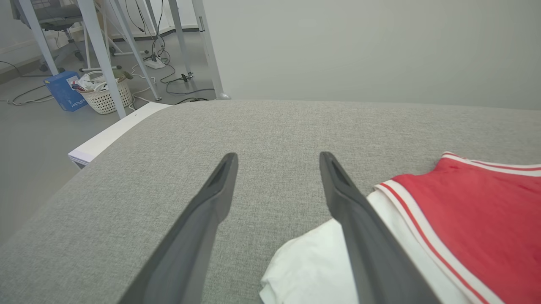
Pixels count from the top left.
- Depth check: is point (x=154, y=42) in front of point (x=248, y=207) from the camera's point of view? Return JSON.
- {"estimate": false}
- What distance separates point (x=440, y=168) from point (x=383, y=134) (inches)? Return JSON.
- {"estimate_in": 2.7}
- How much farther into the scene does point (x=173, y=141) lie than point (x=294, y=271) (inches)? Return JSON.
- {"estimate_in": 5.3}
- How far away does point (x=274, y=143) sit from the point where this was shot (inches)? Return JSON.
- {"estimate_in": 9.5}
